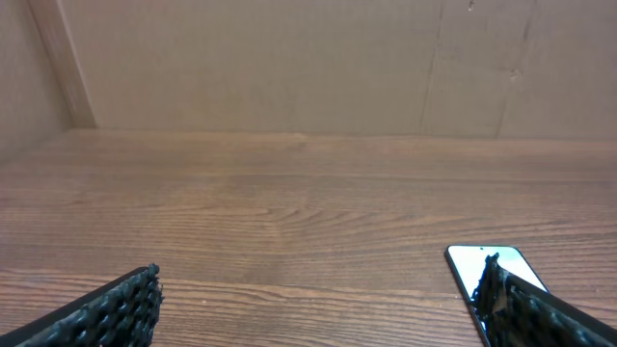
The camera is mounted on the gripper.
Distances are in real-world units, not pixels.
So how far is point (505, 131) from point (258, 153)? I get 469 mm.
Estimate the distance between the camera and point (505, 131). The camera is 596 mm from point (505, 131).
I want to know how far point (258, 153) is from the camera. It's 551 mm away.
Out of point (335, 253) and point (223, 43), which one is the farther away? Point (223, 43) sits farther back.
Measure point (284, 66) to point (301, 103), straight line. I get 73 mm.
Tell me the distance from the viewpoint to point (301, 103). 600 mm, roughly.
